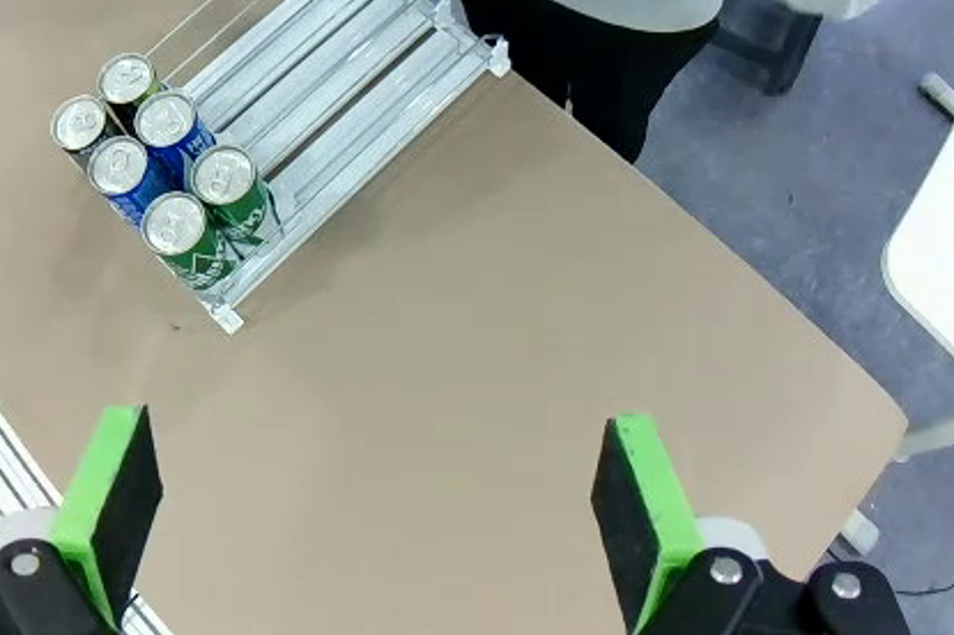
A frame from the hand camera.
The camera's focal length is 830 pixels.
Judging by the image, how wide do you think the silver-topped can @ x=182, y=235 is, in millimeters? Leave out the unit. 46
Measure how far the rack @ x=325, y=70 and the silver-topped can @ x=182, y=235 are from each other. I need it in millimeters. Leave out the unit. 274
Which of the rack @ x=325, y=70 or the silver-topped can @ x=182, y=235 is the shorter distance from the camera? silver-topped can
